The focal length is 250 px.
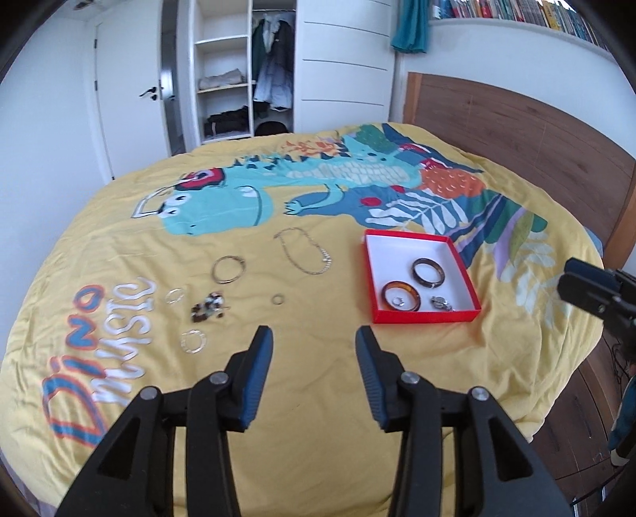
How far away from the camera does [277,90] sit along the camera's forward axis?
1.266 metres

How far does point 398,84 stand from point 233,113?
1219mm

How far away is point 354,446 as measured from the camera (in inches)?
9.29

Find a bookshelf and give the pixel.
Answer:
(537, 15)

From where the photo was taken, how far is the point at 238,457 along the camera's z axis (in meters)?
0.217

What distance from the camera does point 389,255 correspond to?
0.500 m

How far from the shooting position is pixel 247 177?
766 mm

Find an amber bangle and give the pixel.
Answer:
[400,301]

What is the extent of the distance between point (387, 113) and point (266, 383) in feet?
6.303

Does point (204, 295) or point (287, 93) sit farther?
point (287, 93)

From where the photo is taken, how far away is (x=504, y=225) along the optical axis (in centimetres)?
52.2

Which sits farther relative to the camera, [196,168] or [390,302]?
[196,168]

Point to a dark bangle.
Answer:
(427, 272)

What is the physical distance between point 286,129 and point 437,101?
1.228m

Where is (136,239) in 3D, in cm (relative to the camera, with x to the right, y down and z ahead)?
(-46.8, -7.7, 51.4)

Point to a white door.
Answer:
(127, 91)

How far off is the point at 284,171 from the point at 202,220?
36.0cm

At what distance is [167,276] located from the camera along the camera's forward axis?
43.6cm

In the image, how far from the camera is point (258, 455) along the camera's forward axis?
221 mm

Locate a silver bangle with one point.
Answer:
(227,269)

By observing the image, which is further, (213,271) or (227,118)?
(227,118)

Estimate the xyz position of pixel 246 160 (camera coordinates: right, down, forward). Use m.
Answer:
(-0.270, -0.422, 0.868)

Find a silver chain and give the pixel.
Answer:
(306, 250)
